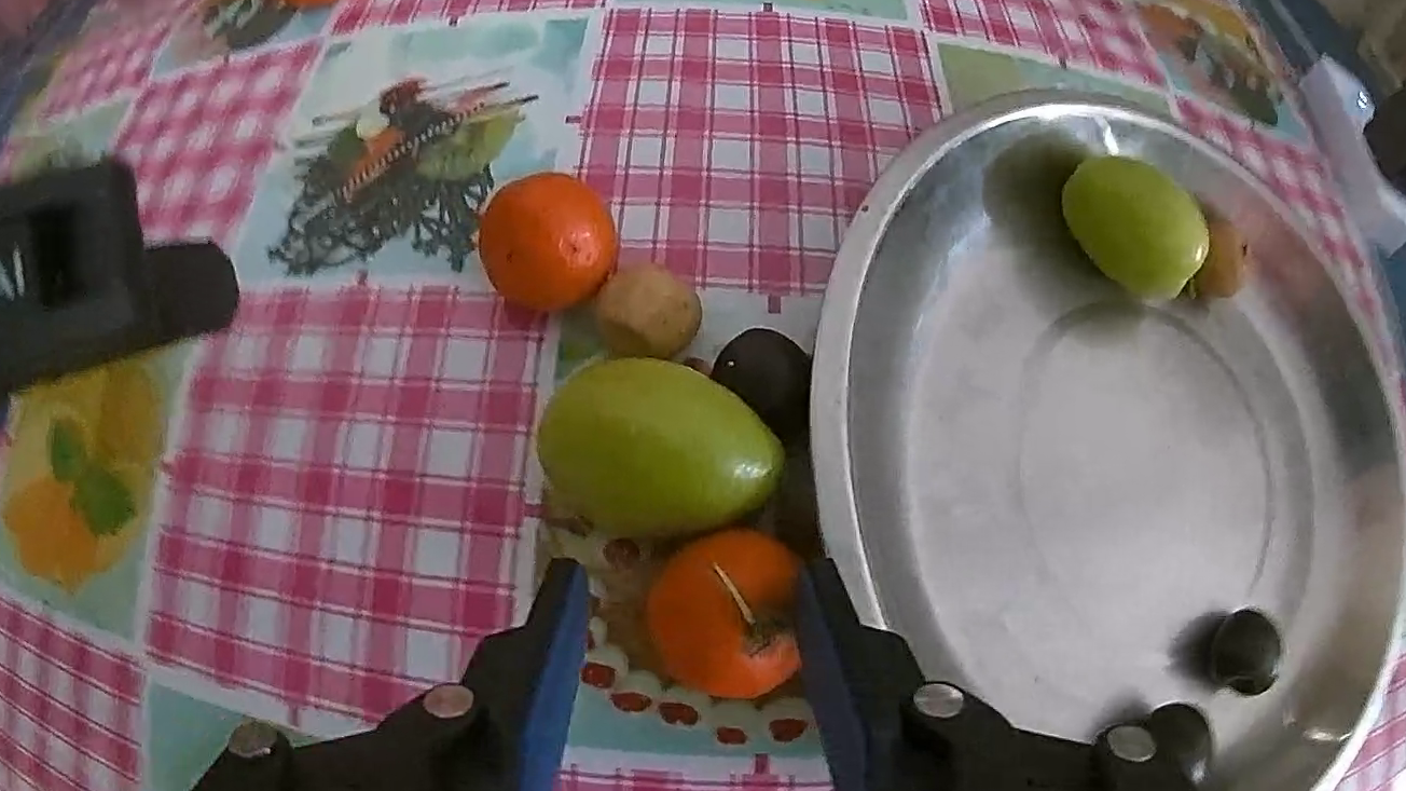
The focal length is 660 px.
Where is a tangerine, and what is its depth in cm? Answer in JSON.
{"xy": [548, 242], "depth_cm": 14.9}
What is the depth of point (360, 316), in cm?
17.6
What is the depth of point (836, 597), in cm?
10.2
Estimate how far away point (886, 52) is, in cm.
20.8
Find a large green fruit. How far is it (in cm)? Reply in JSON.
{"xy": [656, 446], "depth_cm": 13.0}
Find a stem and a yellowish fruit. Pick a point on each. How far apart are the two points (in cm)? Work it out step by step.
Stem: pixel (733, 594), depth ~ 12.1 cm
Yellowish fruit: pixel (647, 313), depth ~ 15.3 cm
Difference in the image plane ~ 6.0 cm
Depth difference = 15.3 - 12.1 = 3.2 cm
Distance = sqrt(difference in the image plane**2 + depth difference**2) = sqrt(6.0**2 + 3.2**2) = 6.8 cm
